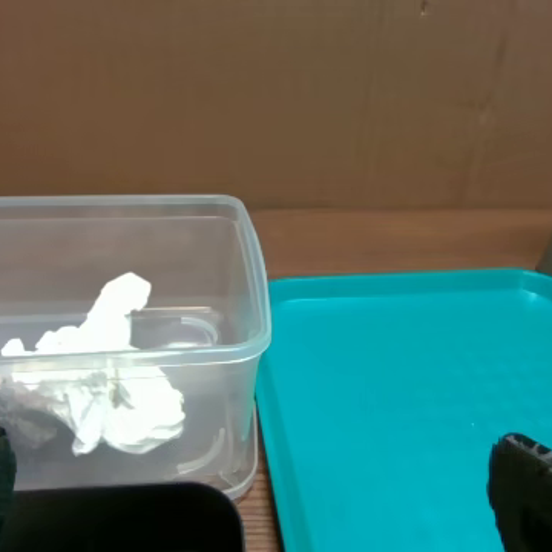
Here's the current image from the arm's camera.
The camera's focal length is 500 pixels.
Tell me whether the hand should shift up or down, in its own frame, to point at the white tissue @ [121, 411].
down

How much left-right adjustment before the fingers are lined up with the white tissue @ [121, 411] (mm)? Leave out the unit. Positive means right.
-66

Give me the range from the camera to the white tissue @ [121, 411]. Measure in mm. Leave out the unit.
250

